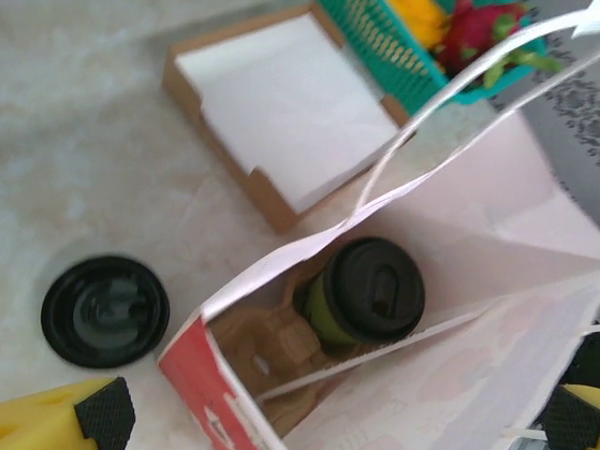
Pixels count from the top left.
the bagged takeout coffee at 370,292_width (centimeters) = 10.6
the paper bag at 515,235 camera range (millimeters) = 279
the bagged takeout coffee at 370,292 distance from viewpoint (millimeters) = 329
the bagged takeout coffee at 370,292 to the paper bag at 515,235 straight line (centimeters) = 11.3
